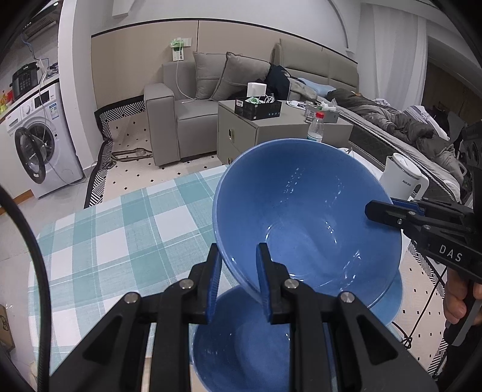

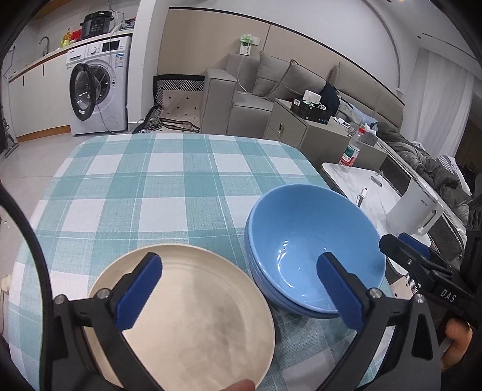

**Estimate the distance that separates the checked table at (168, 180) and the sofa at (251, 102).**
approx. 121.9 cm

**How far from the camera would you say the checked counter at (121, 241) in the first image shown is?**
approx. 31.8 cm

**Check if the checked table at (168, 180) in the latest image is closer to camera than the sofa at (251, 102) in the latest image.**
yes

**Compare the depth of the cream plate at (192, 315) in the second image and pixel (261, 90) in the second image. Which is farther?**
pixel (261, 90) in the second image

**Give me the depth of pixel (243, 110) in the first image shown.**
approx. 71.7 cm

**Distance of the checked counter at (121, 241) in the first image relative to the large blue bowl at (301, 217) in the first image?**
approx. 34.1 cm

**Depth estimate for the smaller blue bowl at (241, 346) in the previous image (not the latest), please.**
approx. 19.5 cm

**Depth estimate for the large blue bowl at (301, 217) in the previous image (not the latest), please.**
approx. 19.9 cm

